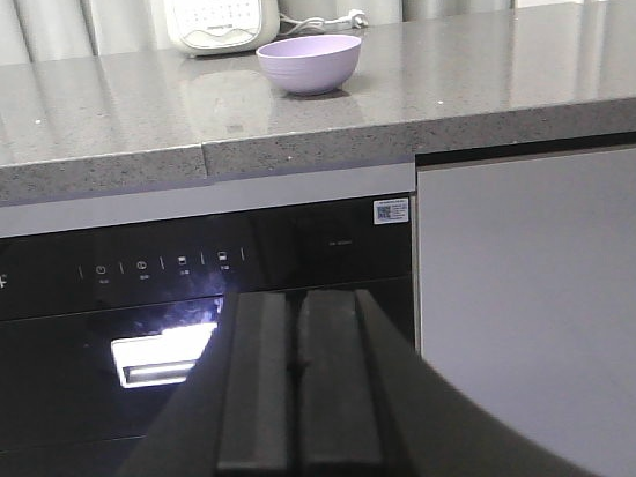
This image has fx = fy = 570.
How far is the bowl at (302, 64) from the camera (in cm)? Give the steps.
Physical size ≈ 11.8 cm
Endpoints: (260, 64), (356, 64)
Apparent size = 356 − 260 = 96 px
Depth = focal length × physical size ÷ apparent size = 570 × 11.8 ÷ 96 = 70.1 cm
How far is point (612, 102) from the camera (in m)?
0.601
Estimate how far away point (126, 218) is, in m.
0.650
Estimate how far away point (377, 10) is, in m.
1.180
